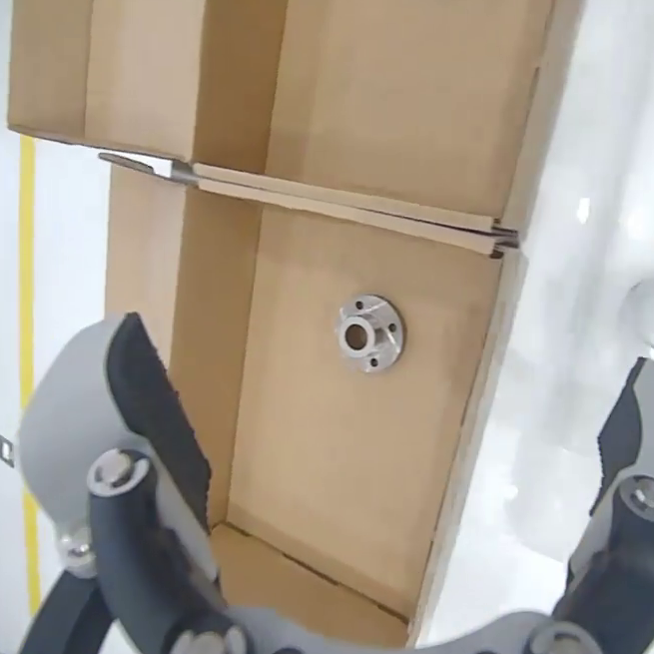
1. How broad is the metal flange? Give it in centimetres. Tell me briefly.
Close to 4.7 centimeters.
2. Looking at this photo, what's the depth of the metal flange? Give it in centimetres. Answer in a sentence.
I'd say 32.9 centimeters.
